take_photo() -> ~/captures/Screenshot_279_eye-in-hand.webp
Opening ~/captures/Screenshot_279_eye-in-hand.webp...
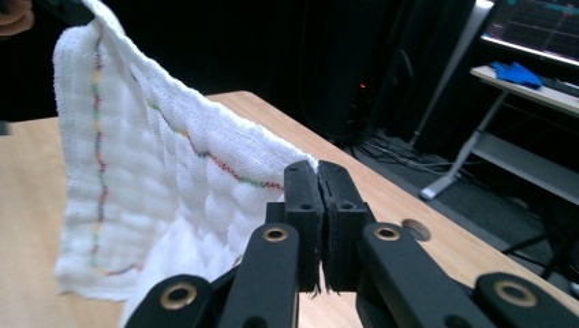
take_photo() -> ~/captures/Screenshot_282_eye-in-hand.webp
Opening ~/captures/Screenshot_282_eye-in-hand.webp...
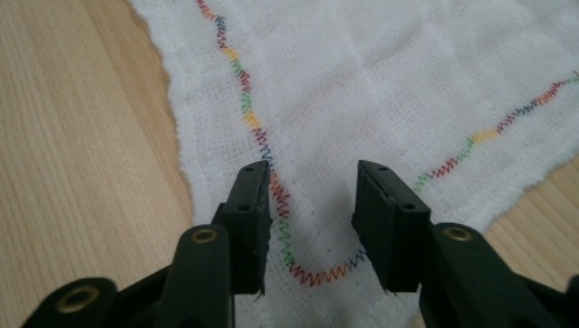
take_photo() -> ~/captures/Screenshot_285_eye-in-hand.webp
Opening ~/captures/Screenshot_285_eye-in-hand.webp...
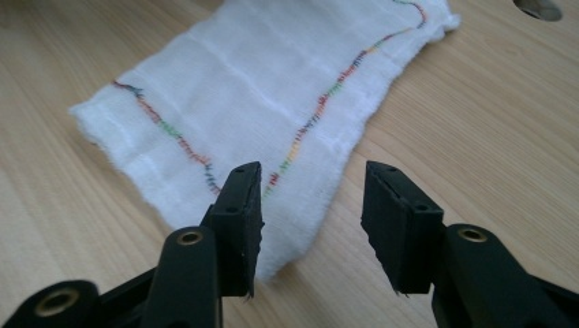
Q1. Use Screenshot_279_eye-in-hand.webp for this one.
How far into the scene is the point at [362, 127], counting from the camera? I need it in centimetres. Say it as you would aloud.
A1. One hundred ninety-nine centimetres

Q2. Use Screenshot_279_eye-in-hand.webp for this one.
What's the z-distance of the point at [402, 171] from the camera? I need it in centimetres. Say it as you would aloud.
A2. One hundred ninety-five centimetres

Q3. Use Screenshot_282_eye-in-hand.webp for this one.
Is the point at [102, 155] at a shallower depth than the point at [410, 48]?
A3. Yes

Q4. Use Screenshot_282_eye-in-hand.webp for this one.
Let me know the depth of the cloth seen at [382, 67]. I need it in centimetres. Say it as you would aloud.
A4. Thirteen centimetres

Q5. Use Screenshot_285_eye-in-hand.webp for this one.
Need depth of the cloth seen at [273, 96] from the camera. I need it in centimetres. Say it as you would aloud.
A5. Nineteen centimetres

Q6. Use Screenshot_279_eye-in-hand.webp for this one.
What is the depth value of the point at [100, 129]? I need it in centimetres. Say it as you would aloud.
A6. Nineteen centimetres

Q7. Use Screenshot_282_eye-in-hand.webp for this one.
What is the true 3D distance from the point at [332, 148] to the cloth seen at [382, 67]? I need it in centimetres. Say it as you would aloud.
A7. Five centimetres

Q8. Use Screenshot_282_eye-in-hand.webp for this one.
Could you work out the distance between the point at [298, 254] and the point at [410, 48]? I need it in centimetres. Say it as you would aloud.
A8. Eleven centimetres

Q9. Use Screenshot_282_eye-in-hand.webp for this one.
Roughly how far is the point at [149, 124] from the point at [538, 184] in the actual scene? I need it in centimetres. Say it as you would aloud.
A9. Sixteen centimetres

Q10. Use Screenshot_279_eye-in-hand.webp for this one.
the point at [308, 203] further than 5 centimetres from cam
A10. Yes

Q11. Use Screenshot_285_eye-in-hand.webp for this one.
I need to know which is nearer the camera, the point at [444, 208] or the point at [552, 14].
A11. The point at [444, 208]

